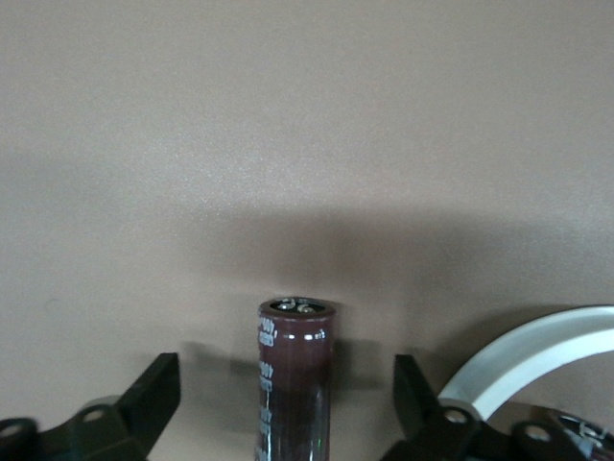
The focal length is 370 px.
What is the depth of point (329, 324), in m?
0.139
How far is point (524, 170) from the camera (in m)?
0.150
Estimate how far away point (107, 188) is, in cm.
16.2
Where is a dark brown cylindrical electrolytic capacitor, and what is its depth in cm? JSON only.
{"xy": [294, 379], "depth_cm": 13.4}
